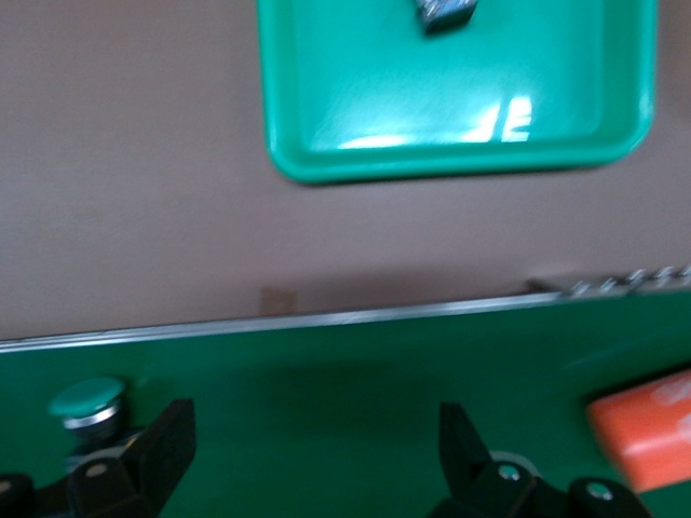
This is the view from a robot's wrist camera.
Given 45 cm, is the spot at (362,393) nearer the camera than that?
yes
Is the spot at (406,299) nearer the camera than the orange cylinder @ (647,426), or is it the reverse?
the orange cylinder @ (647,426)
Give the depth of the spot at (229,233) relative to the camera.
32.6 cm
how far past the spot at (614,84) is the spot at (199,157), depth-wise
4.6 cm
